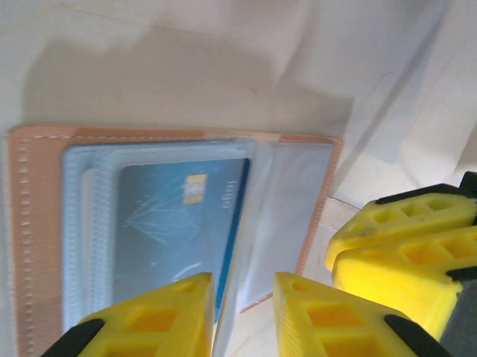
Operator: Given the surface at (352, 240) and the surface at (62, 121), return the one farther from the camera.
Robot: the surface at (352, 240)
Operator: I'm trying to tell which is farther from the camera, the surface at (463, 117) or the blue credit card at pixel (172, 224).
Robot: the surface at (463, 117)
Operator: Could you check which is nearer to the camera, the surface at (287, 304) or the surface at (224, 296)?
Robot: the surface at (287, 304)
Operator: What's the camera depth reading for the surface at (237, 72)? Round it.
Robot: 0.11m
Operator: How far does the camera sit from the surface at (80, 280)? Round it.
Robot: 0.10m
Operator: what's the real distance the surface at (224, 296) to the blue credit card at pixel (172, 224)
Round it.
Robot: 0.07m
Operator: Between the surface at (237, 72) and the surface at (352, 240), what's the distance? Round it.
Robot: 0.08m
